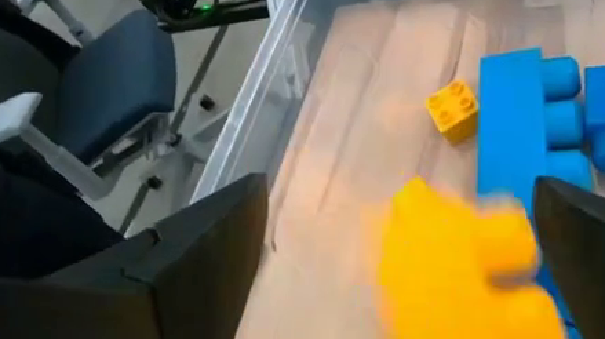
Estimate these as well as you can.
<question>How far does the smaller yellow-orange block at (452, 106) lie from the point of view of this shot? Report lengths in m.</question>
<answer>0.303 meters</answer>
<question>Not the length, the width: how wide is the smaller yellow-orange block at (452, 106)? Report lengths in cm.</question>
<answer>3.1 centimeters</answer>
